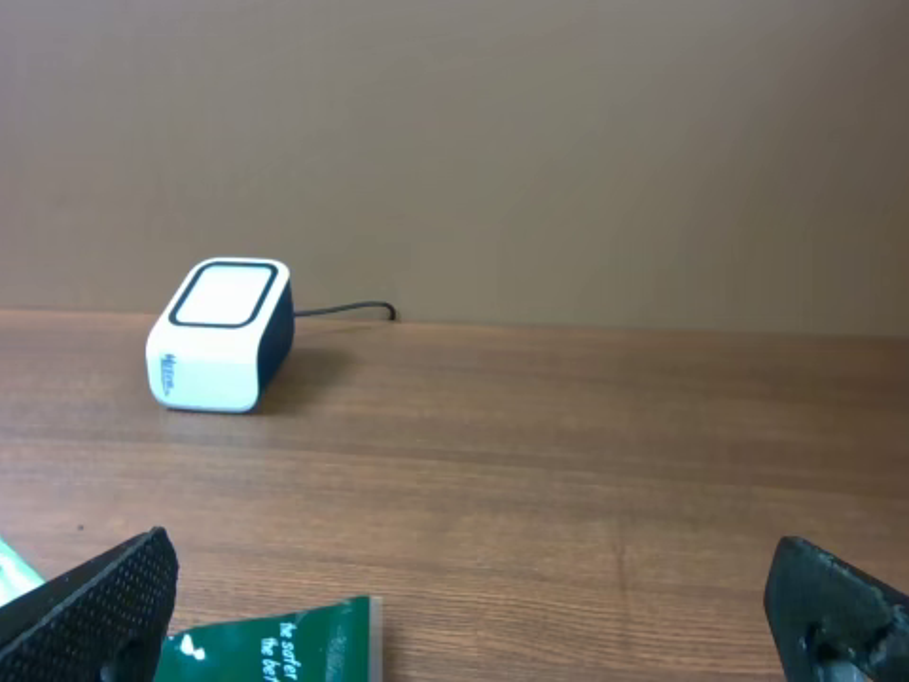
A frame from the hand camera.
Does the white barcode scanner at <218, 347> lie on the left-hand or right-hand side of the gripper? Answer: Easy: left.
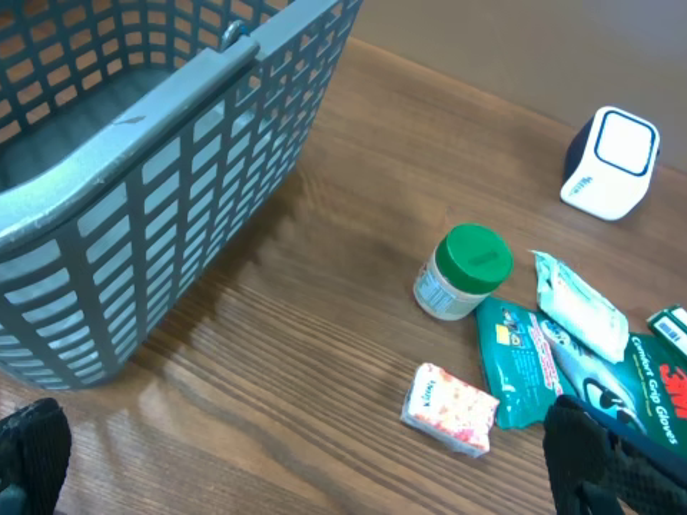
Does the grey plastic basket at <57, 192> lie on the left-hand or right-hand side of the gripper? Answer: Easy: left.
